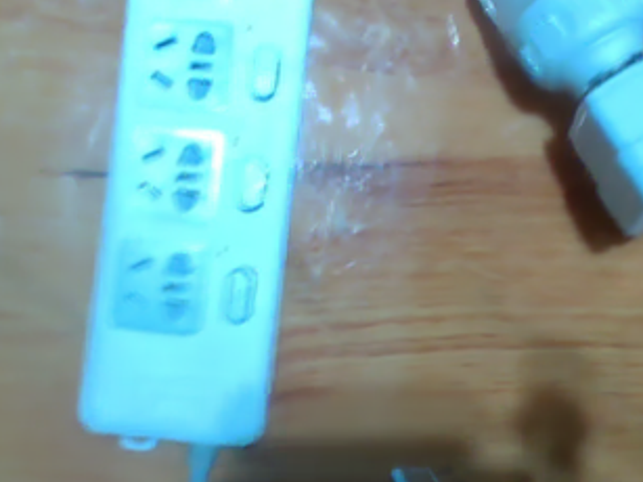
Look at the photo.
Distance of point <74, 439> from the lens?
37.7 centimeters.
What's the camera depth reading for point <560, 168>?
39.8 centimeters, roughly.
I'd like the distance from the camera to point <401, 147>.
Looks like 39.3 centimeters.
What's the range from the camera to point <625, 172>?
It's 33.2 centimeters away.
Compute the depth of point <103, 292> in camera coordinates.
That's 35.0 centimeters.
What depth would a depth sensor at the camera report for point <7, 212>?
37.8 centimeters, roughly.
What is the depth value of point <250, 139>?
Its depth is about 35.7 centimeters.
